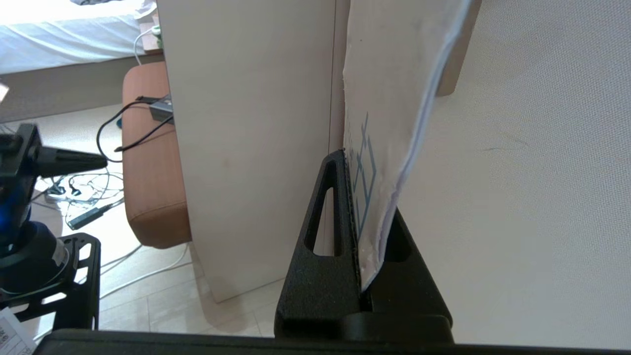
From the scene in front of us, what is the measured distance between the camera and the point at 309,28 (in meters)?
0.633

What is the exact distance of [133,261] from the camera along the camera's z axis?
1.171 metres

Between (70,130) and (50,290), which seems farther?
(70,130)

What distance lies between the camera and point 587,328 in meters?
0.248

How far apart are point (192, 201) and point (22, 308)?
0.359 m

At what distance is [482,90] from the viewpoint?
27.5cm

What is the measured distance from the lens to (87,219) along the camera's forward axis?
4.232 ft

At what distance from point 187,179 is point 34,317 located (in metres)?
0.352

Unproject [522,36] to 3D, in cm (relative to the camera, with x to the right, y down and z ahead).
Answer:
(15.3, -10.6, 23.5)

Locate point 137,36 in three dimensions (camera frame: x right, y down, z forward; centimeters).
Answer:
(-92.6, -73.0, 160.9)

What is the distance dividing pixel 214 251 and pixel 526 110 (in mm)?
823

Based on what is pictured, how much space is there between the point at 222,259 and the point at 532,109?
0.858m

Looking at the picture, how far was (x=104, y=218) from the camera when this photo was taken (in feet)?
4.268

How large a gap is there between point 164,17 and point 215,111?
194mm

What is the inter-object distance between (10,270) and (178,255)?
78.1cm

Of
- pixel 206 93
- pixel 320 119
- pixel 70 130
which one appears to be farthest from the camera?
pixel 70 130

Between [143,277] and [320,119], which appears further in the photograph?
[143,277]

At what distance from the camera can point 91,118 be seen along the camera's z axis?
175.4cm

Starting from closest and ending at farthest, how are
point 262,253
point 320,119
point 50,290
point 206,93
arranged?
1. point 50,290
2. point 206,93
3. point 320,119
4. point 262,253

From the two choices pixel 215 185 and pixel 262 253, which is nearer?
pixel 215 185

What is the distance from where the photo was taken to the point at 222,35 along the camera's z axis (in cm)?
57.5

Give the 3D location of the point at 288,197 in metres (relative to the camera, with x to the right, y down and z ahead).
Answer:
(-0.082, 0.053, 0.880)

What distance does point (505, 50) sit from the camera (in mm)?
248
